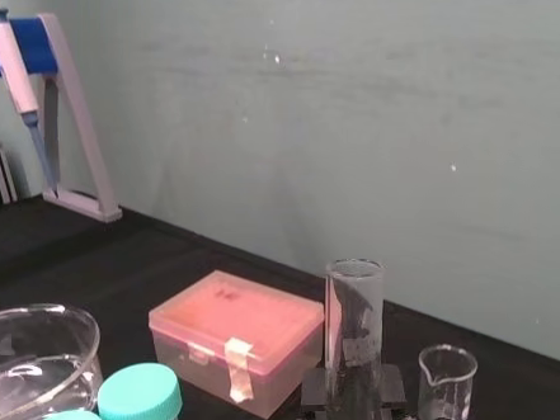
Question: How much more distant from the viewpoint is pixel (90, 161) than pixel (200, 399) (inches)?
Answer: 12.4 inches

Question: camera to pixel (235, 179) distance pls
(Unit: inches)
Answer: 40.1 inches

Question: Report the depth value at pixel (182, 188). (Unit: inches)
Answer: 44.9 inches

Question: What is the distance between the camera and pixel (198, 241) (inches)?
Answer: 25.5 inches

Question: distance from camera to pixel (460, 27) (inches)?
Answer: 25.1 inches

